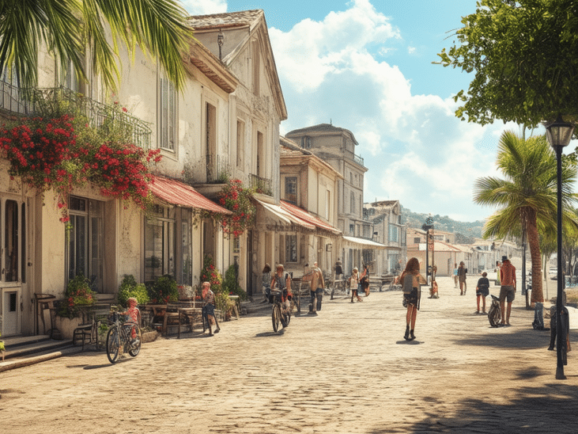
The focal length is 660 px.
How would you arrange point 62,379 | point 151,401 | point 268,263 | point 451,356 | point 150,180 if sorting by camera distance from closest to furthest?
1. point 151,401
2. point 62,379
3. point 451,356
4. point 150,180
5. point 268,263

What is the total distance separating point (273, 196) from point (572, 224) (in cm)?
1121

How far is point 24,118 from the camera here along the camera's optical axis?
11.3 metres

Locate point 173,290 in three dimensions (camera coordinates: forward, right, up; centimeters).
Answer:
(1646, -285, -181)

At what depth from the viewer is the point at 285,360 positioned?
10756mm

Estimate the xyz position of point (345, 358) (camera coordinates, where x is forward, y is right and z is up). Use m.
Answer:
(11.00, 0.94, -2.35)

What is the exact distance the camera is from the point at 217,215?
1890 centimetres

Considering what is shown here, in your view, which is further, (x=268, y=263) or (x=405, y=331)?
(x=268, y=263)

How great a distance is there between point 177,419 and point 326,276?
2829 centimetres

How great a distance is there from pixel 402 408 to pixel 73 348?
23.7 feet

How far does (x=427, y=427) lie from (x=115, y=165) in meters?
8.85

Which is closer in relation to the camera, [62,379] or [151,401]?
[151,401]

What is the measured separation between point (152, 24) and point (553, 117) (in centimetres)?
459

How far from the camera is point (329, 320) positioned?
61.1 feet

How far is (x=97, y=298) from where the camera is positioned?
47.7 feet

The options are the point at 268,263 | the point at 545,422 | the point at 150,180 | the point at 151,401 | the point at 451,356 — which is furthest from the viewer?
the point at 268,263

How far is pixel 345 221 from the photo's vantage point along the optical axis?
50188mm

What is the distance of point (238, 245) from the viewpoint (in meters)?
23.3

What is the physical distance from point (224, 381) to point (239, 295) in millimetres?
12141

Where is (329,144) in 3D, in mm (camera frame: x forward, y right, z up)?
(52275, 3196, 5723)

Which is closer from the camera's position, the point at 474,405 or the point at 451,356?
the point at 474,405

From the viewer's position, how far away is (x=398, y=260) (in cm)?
7321

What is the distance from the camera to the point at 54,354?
435 inches
